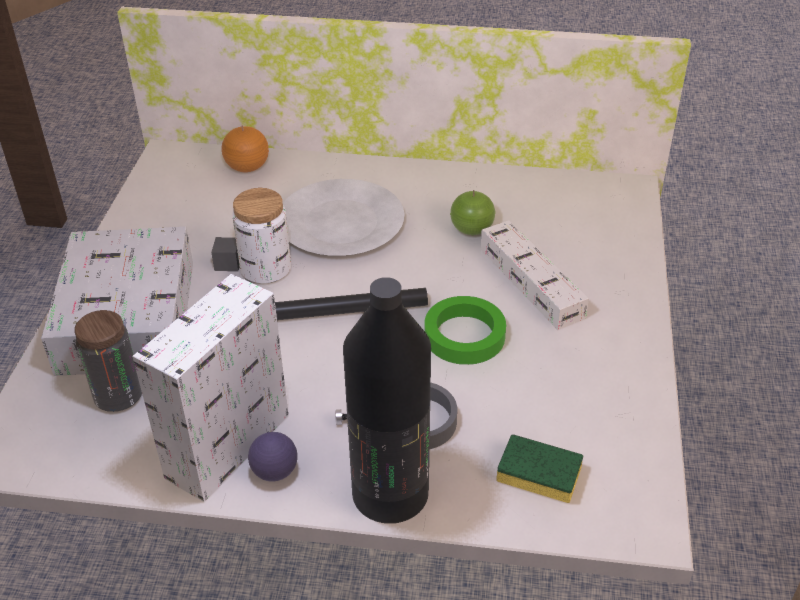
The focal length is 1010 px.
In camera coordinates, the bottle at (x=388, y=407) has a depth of 100 centimeters.
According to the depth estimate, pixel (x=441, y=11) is 368 centimeters from the camera.
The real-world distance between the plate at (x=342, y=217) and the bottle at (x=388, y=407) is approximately 60 centimeters.
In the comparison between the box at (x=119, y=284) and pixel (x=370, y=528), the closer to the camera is pixel (x=370, y=528).
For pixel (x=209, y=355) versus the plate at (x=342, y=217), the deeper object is the plate at (x=342, y=217).
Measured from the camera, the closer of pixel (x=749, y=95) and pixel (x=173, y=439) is pixel (x=173, y=439).
